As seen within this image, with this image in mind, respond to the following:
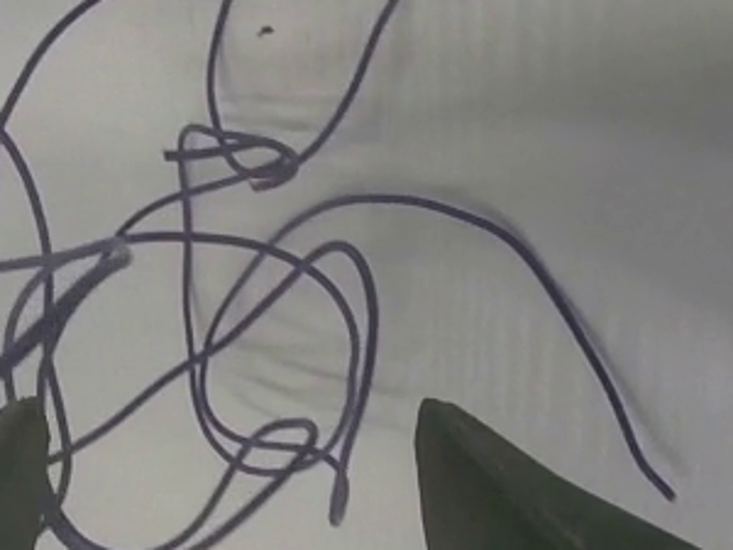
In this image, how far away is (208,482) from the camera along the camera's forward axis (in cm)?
26.8

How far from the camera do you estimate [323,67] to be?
210 millimetres

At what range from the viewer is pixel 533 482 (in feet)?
0.35

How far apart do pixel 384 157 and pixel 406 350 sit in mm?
44

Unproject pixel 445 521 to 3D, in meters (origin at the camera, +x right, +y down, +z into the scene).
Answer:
(0.011, 0.034, 0.132)

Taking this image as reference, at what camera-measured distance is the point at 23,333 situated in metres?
0.30

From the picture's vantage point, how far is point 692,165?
176 mm

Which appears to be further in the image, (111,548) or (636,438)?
(111,548)

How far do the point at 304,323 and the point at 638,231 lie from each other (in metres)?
0.08

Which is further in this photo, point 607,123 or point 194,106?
point 194,106

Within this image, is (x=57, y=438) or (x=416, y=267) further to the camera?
(x=57, y=438)

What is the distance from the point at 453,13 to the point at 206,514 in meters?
0.16

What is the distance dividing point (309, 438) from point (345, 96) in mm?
87

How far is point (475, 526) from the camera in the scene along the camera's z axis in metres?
0.12

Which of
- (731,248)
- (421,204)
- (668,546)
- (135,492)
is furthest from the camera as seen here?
(135,492)

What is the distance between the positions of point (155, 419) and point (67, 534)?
75mm

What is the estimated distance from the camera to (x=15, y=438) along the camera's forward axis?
0.12 metres

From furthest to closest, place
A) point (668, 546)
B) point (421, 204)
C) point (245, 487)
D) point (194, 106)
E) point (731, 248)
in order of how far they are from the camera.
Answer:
point (245, 487) → point (194, 106) → point (421, 204) → point (731, 248) → point (668, 546)

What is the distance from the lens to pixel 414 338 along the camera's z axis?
217 millimetres

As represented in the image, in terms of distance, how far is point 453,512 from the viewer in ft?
0.41

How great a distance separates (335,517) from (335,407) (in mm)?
32

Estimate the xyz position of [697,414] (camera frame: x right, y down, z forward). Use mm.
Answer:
(61, 26, 187)

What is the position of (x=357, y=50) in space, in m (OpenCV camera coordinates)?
(-0.002, -0.047, 0.205)
